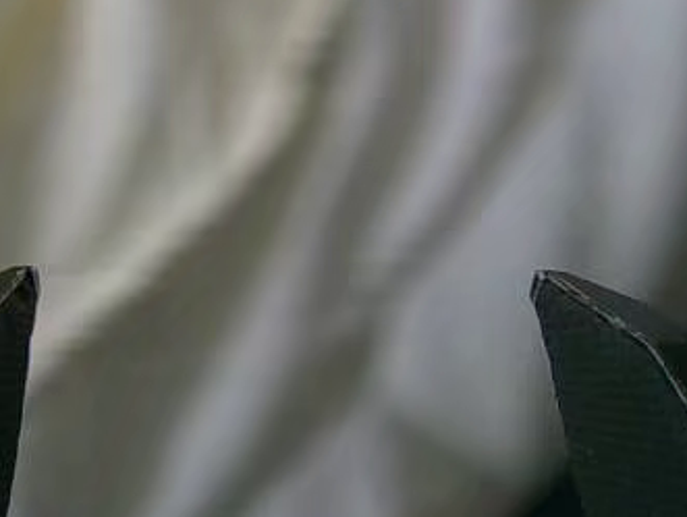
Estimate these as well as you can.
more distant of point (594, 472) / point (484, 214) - point (484, 214)
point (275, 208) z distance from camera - 159 millimetres
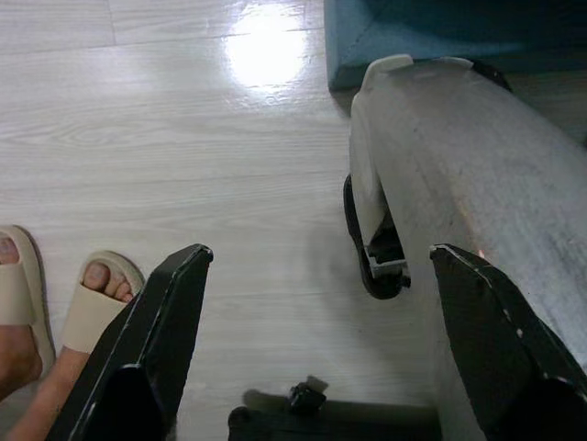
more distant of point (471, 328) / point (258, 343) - point (258, 343)
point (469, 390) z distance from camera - 85 millimetres
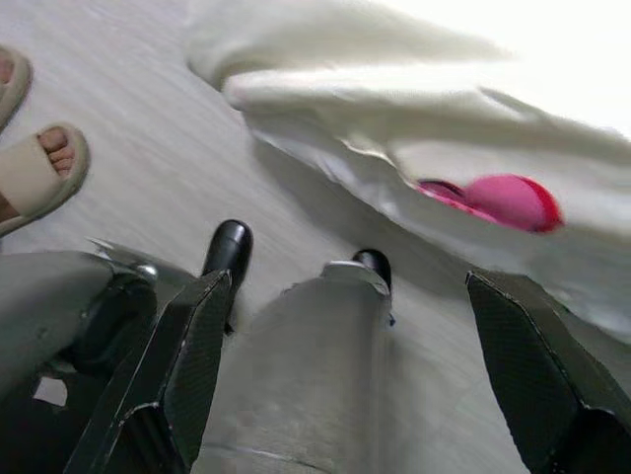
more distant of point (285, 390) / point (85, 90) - point (85, 90)
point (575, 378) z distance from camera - 68 millimetres
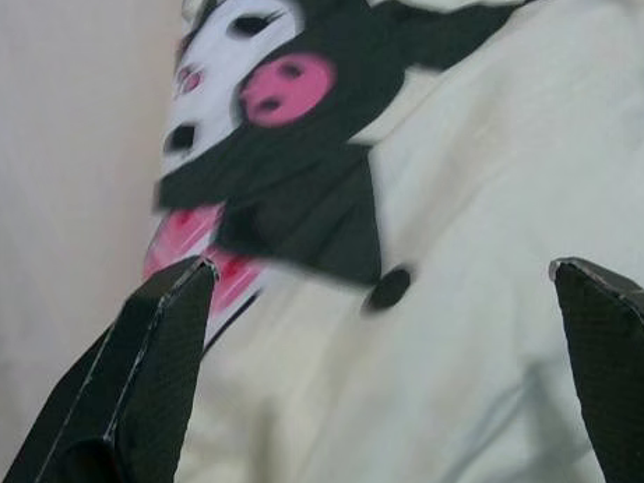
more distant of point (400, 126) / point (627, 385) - point (400, 126)
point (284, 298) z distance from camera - 223 millimetres
